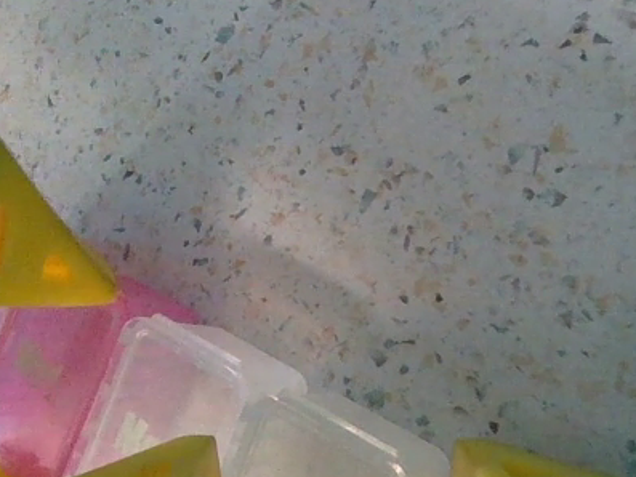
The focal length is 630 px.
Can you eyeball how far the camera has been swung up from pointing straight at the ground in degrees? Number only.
31
